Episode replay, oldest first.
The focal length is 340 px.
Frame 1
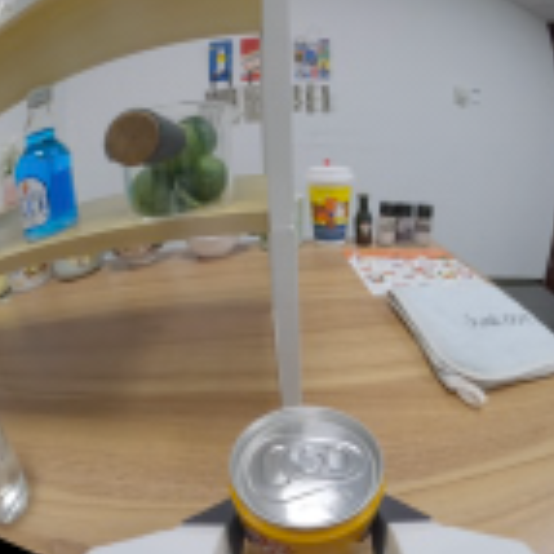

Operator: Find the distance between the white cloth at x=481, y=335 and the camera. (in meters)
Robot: 0.292 m
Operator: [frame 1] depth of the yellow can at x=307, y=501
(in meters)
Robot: 0.082 m
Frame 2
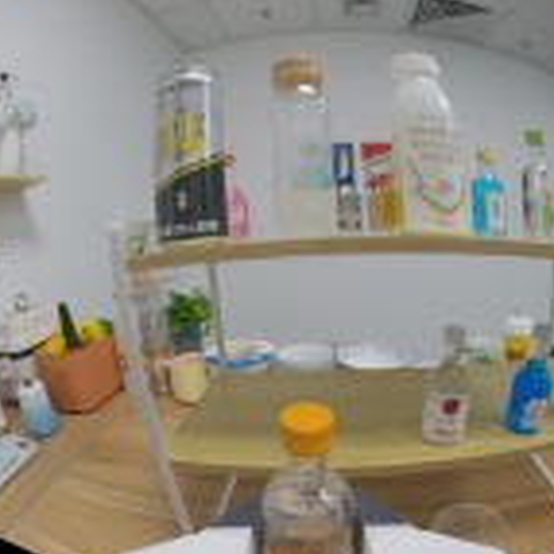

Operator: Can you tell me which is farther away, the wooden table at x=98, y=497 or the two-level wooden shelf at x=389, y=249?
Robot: The wooden table
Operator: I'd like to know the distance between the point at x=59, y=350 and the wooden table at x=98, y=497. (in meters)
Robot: 0.380 m
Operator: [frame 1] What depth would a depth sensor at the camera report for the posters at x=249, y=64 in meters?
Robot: 1.655 m
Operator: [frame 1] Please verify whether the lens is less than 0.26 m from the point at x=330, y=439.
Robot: Yes
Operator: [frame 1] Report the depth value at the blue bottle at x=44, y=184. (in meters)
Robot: 0.153 m
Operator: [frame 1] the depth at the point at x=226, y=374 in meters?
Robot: 0.294 m
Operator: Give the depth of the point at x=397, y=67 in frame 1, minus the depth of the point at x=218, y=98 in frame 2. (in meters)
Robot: 1.438 m
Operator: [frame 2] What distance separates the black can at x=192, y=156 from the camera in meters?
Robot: 0.225 m
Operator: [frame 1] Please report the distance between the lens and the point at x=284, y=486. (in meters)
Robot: 0.087 m
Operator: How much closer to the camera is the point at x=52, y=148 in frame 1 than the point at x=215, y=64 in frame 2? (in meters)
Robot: 1.847 m
